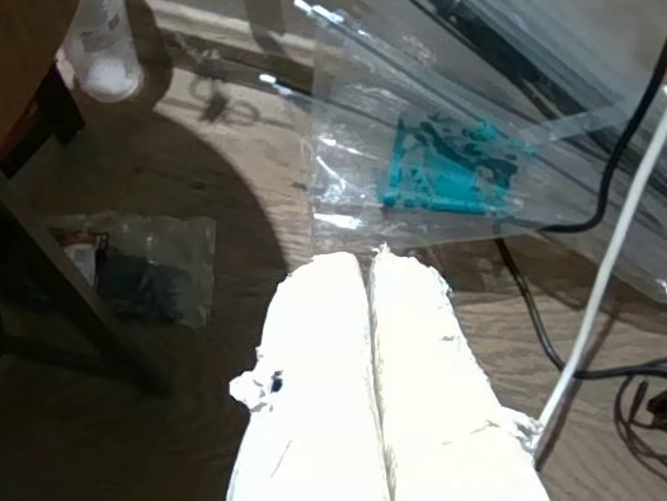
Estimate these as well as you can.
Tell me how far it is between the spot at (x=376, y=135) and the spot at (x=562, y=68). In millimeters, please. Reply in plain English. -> Between the spot at (x=376, y=135) and the spot at (x=562, y=68), the distance is 134 millimeters.
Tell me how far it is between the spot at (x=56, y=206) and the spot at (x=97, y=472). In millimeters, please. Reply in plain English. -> Between the spot at (x=56, y=206) and the spot at (x=97, y=472), the distance is 257 millimeters.
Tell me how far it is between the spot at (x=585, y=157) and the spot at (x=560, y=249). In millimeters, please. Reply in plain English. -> Between the spot at (x=585, y=157) and the spot at (x=560, y=249), the distance is 170 millimeters.
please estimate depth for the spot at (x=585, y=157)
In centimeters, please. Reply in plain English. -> From where the picture was taken, the spot at (x=585, y=157) is about 57.7 centimeters away.
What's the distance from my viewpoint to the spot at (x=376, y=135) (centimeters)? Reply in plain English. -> In this image, the depth of the spot at (x=376, y=135) is roughly 61.0 centimeters.
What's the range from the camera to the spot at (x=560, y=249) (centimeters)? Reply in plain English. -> The spot at (x=560, y=249) sits 73.2 centimeters from the camera.
